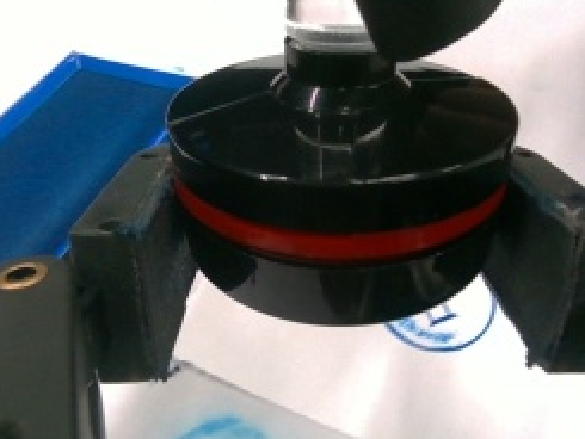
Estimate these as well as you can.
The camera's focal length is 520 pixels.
Q: I'm trying to figure out how much farther back point 87,144 is than point 132,418. Any idea in cm? Number only.
A: 6.1
Q: Camera distance of point 428,299 in cm? Number only.
A: 8.7
Q: Give me the depth of point 122,299. In cm, please. Number only.
A: 7.8
Q: Give the depth of point 383,225 relative to the camera. In cm, please. Number only.
A: 7.6
Q: How far away does point 306,172 sit from the point where this was shot in cm? Number only.
A: 7.5
